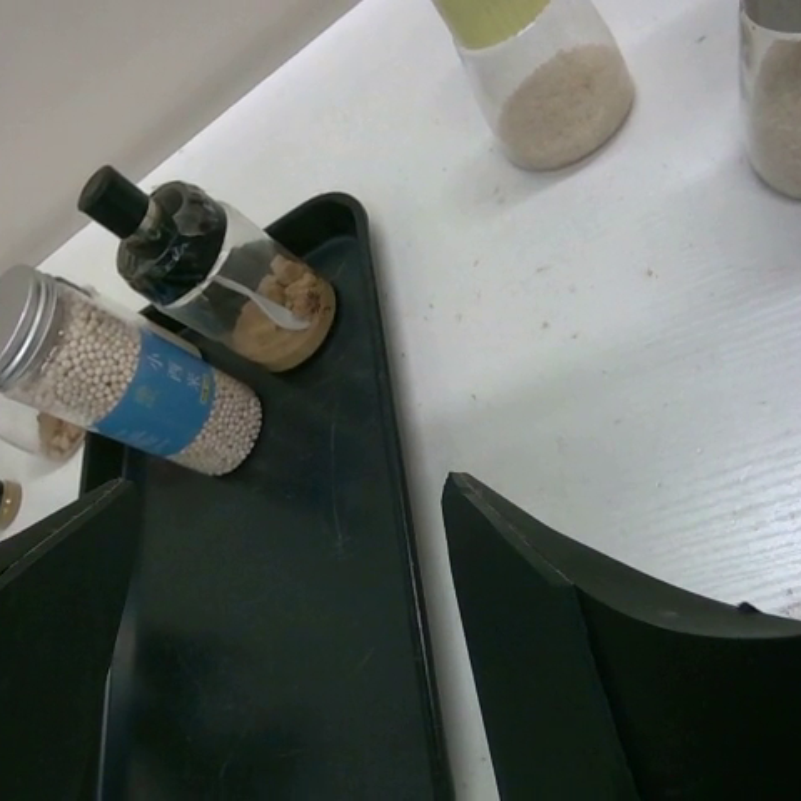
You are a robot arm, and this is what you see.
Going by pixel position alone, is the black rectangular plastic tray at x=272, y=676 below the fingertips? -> yes
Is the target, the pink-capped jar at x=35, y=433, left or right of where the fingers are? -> left
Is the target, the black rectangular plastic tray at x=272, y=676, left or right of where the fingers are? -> left
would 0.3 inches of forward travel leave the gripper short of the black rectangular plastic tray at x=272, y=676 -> yes
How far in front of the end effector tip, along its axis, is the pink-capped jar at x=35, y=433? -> approx. 0.219 metres
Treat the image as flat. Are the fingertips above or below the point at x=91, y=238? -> below
